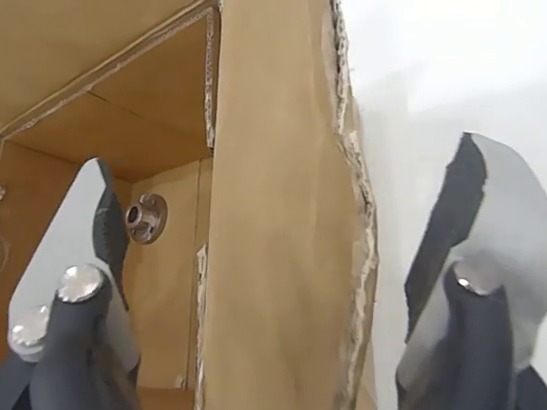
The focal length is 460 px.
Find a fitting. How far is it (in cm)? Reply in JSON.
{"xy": [145, 217], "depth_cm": 49.7}
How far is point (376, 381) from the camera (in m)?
0.295
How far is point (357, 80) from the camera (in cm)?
38.0
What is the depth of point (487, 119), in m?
0.303
